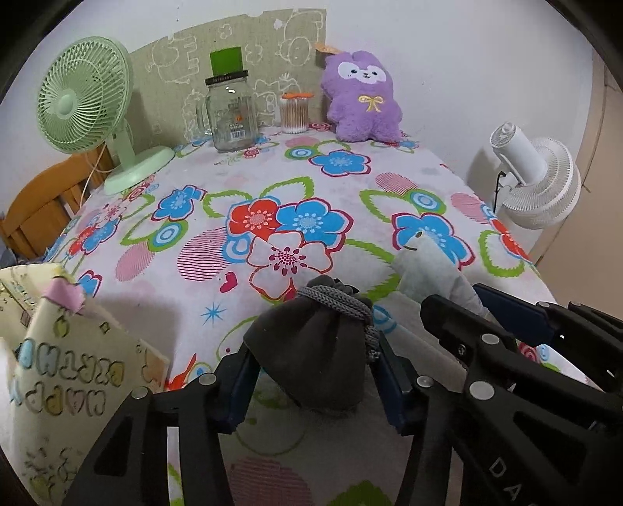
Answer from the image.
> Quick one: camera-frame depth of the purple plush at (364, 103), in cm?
32 cm
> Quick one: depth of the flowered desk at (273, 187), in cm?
26 cm
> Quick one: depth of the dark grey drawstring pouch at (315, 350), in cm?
9 cm
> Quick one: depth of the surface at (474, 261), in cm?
18 cm
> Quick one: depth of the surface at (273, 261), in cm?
18 cm
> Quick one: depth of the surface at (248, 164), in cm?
31 cm
